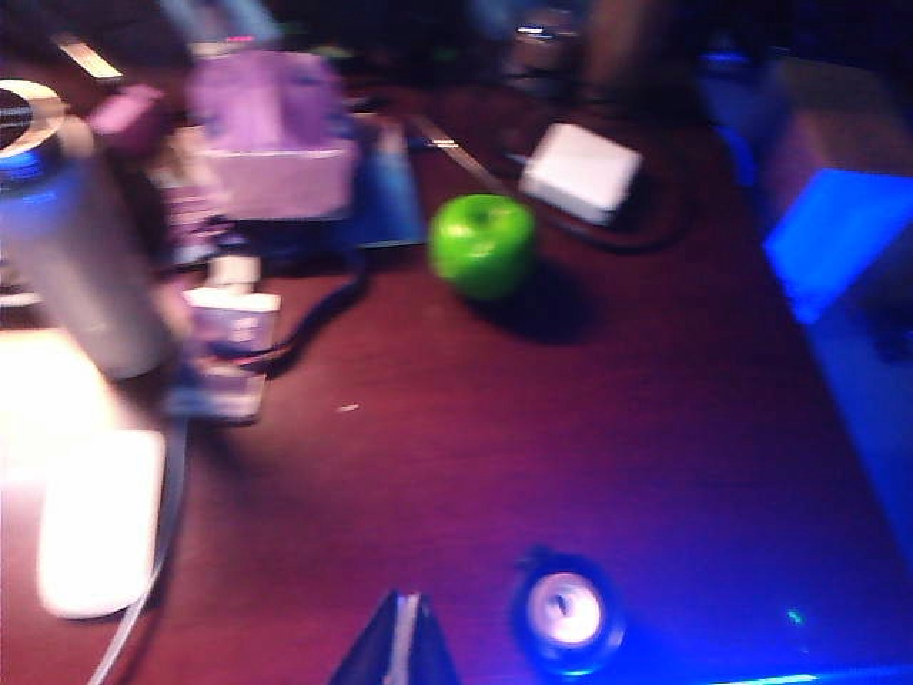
(1) In this photo, which edge of the purple tissue pack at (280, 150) faces toward the green apple: right or left?
Solution: Right
(2) Numbering them 1 and 2 from the left in this photo, which gets number 1, the green apple or the purple tissue pack?
Solution: The purple tissue pack
